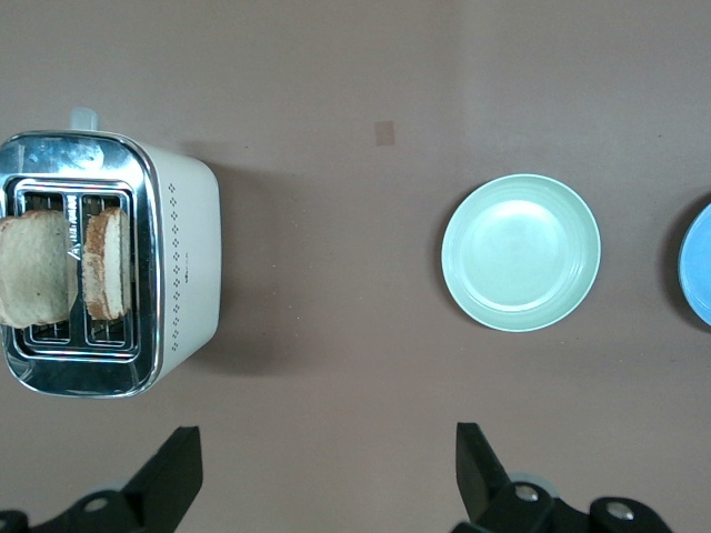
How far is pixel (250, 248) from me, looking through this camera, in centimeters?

56.5 cm.

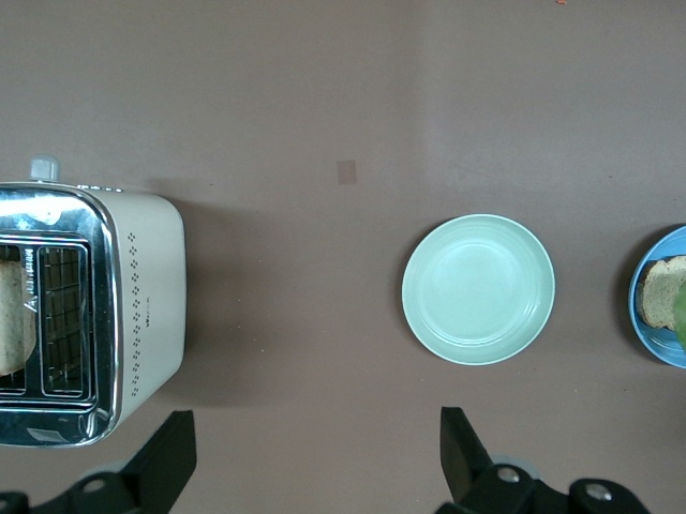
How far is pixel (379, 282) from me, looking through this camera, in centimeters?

55.7 cm.

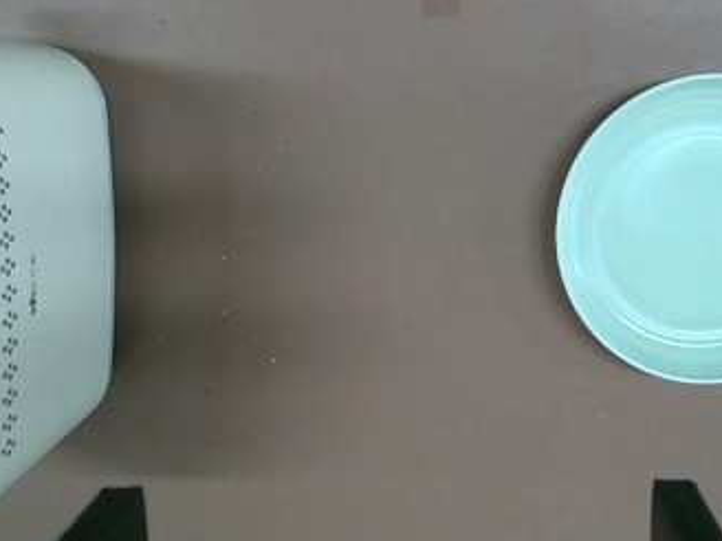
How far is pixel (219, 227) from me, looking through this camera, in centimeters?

57.1 cm.

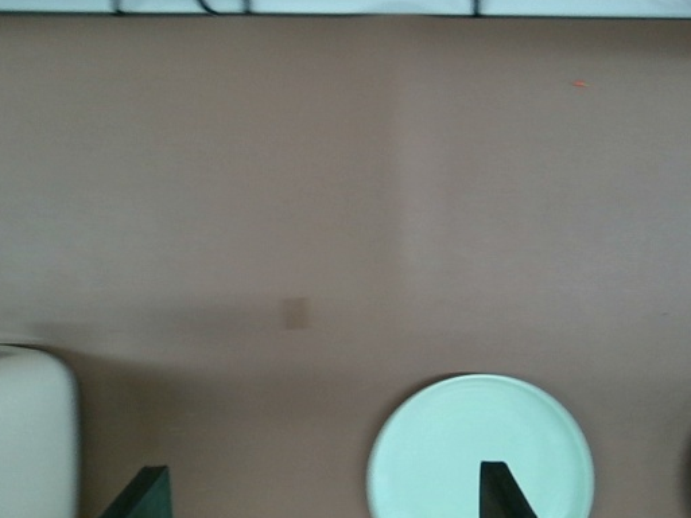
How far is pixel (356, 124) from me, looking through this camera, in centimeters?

50.0 cm.

